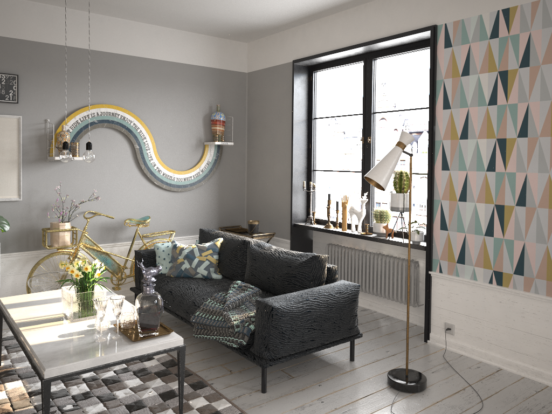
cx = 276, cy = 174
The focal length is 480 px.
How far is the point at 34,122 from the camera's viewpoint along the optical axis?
4.62 m

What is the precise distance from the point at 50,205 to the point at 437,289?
12.2 feet

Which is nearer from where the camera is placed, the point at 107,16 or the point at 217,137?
the point at 107,16

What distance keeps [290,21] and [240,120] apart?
1.48 meters

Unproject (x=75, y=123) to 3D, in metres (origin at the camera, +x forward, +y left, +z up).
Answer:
(4.81, 2.03, 0.51)

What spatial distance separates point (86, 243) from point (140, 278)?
66 centimetres

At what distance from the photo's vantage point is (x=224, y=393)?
3.05 metres

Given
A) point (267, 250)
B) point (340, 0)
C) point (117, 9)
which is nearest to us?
point (267, 250)

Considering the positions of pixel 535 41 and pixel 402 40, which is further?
pixel 402 40

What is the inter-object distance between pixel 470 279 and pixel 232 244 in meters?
2.04

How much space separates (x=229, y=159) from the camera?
5985 mm

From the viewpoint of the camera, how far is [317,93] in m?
5.57

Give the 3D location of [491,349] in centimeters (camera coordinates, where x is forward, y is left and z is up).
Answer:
(356, -161, -130)

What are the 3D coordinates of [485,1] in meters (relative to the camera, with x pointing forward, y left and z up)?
(3.58, -1.58, 1.30)

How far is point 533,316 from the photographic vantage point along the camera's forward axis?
332 cm

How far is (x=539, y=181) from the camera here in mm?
3286

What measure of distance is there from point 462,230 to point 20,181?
3994 mm

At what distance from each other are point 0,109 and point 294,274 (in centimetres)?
313

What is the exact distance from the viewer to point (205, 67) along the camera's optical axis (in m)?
5.74

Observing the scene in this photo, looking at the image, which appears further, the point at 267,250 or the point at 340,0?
the point at 340,0

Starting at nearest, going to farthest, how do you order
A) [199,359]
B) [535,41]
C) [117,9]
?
1. [535,41]
2. [199,359]
3. [117,9]

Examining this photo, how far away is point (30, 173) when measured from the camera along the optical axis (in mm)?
4611

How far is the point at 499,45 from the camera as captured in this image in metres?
3.50
